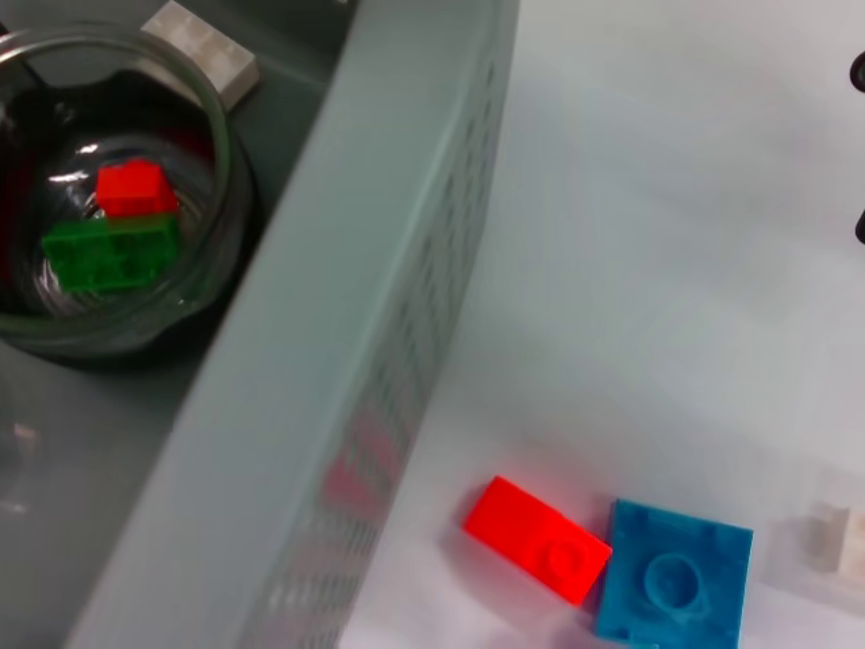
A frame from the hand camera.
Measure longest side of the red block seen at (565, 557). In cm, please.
3.2
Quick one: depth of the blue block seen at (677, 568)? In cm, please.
19.4
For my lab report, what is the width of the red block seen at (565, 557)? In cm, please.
1.5
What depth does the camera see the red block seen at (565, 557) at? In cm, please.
18.8
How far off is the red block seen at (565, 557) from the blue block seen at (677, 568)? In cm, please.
2.8
